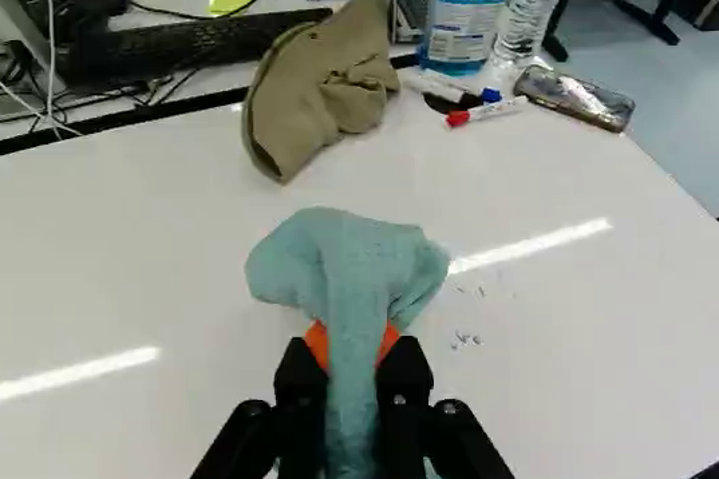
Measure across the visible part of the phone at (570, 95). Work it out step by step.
True size ~ 16.4 cm
Edges: (519, 77), (630, 117)
Size in pixels = sqrt((630 - 519)**2 + (117 - 77)**2) = 118 px
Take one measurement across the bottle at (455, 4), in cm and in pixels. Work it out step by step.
True size ~ 9.7 cm
Edges: (430, 1), (499, 11)
Size in pixels = sqrt((499 - 430)**2 + (11 - 1)**2) = 70 px
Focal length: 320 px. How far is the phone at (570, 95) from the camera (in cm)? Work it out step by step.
Distance from the camera = focal length * true size / size in pixels = 320 * 16.4 / 118 = 44.5 cm
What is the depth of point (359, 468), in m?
0.112
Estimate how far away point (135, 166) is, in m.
0.414
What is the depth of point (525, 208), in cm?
37.8
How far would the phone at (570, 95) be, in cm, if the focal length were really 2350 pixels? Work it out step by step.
Distance from the camera = focal length * true size / size in pixels = 2350 * 16.4 / 118 = 326.6 cm
